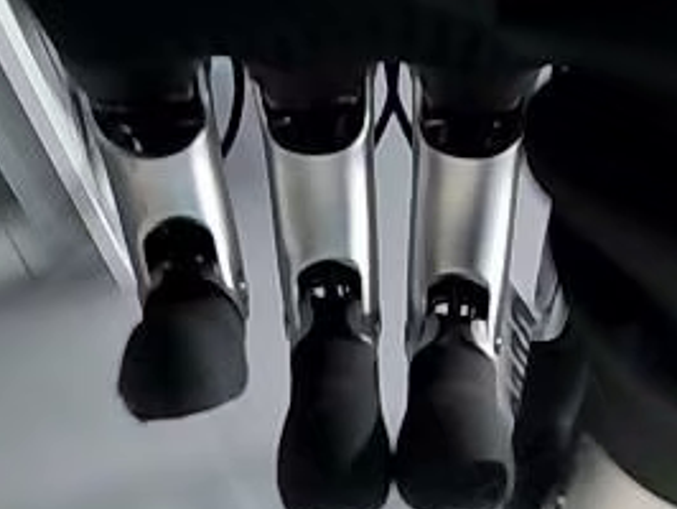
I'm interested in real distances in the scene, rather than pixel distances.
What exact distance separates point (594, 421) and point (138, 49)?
0.064 m

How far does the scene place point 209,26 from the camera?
0.286ft

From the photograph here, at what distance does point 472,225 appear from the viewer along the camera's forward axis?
0.447 ft

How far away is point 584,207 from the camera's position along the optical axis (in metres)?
0.066

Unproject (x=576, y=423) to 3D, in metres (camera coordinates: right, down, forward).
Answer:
(0.029, 0.020, 0.093)

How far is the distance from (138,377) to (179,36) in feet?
0.194

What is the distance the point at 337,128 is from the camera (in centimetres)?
14.0

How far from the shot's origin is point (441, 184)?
136 mm

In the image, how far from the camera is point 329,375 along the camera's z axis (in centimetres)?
14.1

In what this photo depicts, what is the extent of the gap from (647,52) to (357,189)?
92 mm

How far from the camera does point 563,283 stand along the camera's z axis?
7.6 cm

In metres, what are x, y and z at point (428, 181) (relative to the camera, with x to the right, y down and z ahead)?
(0.015, -0.012, 0.138)

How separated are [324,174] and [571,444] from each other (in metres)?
0.065

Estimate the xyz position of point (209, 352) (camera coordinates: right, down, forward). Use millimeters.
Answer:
(-21, 16, 131)

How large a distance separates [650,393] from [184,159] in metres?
0.088

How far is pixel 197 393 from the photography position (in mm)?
128

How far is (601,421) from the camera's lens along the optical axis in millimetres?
82
